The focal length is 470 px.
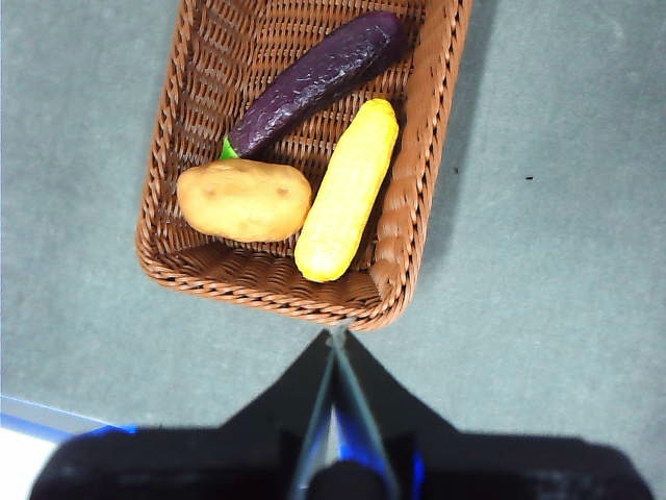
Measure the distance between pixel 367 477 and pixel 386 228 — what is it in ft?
0.89

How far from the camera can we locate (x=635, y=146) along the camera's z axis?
0.34 m

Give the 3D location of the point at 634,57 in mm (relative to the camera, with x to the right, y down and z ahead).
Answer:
(214, -139, 343)

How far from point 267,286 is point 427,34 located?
0.21 m

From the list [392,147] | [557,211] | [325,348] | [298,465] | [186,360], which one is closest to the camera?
[298,465]

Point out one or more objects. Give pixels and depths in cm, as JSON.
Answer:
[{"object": "eggplant", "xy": [313, 82], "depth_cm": 32.7}, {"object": "basket", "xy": [303, 156], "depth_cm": 36.3}, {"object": "potato", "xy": [245, 201], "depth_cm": 30.6}, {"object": "corn", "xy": [349, 190], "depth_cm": 31.5}]

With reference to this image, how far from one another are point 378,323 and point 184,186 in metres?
0.16

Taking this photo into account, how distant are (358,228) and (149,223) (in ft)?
0.47

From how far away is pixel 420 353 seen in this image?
14.13 inches

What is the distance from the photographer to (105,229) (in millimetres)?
395

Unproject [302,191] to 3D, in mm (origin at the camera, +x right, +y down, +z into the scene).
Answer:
(-27, -39, 321)

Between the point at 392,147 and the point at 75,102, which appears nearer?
the point at 392,147

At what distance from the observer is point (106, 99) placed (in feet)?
1.30

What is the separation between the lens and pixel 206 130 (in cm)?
35.0

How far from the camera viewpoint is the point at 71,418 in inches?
15.60

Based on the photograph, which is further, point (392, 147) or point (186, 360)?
point (186, 360)

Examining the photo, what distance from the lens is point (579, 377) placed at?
1.128 ft

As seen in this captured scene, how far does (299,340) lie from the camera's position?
372 mm
